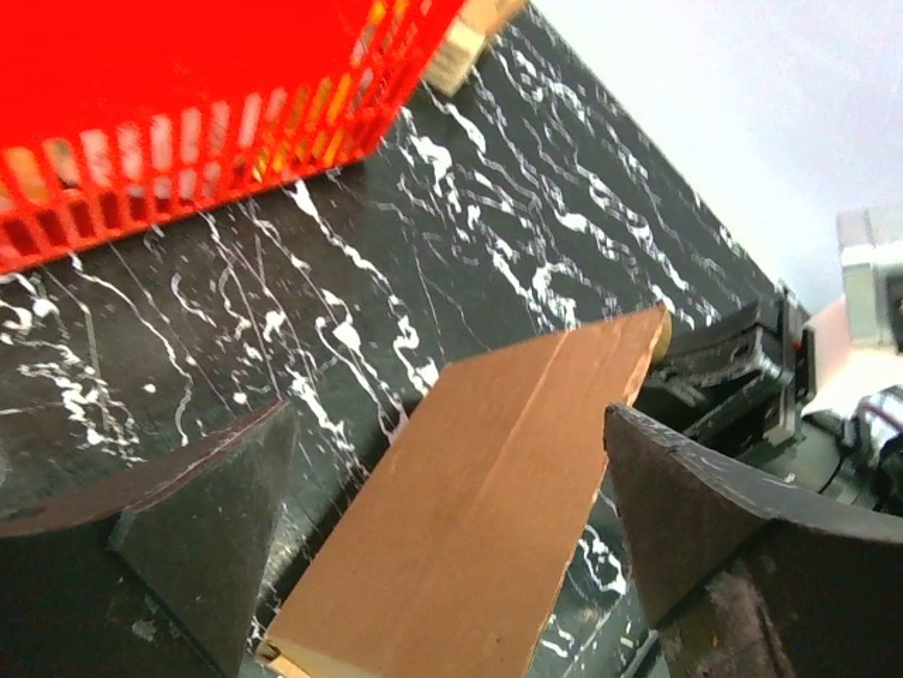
Prompt: Should someone behind the camera, looking the same way, grab the basket at (151,113) with their right or left hand if they want to reach across their body?
a. left
b. right
Response: b

Prompt: For a narrow frame that holds only half the photo, right or left, which half should go in so the part of the basket at (151,113) is excluded?
a. left
b. right
Response: b

